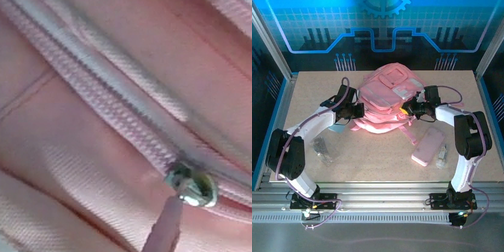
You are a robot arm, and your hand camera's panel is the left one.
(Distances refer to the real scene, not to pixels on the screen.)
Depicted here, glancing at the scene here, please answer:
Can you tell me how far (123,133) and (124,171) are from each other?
11mm

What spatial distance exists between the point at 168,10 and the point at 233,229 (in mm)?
66

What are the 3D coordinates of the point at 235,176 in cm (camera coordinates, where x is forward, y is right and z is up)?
(12.6, 2.9, -1.3)

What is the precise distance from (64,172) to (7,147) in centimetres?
1.9

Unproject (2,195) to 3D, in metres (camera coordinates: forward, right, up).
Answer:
(0.137, -0.036, -0.020)

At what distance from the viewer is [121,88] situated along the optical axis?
0.415 feet

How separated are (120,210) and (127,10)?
0.056 m

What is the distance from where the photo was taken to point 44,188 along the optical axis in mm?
139

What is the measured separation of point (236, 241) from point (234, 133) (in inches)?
1.43

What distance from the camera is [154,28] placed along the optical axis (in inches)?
5.01

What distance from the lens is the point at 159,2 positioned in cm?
13.0

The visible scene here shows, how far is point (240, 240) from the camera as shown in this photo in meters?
0.141

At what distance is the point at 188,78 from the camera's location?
0.126m

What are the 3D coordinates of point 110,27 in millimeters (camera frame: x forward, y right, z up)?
(125, -4, 26)

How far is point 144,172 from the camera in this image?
0.136 m

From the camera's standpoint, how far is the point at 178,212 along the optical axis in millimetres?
116

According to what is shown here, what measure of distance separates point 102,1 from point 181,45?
0.079ft

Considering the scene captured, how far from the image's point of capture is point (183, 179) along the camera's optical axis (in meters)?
0.121
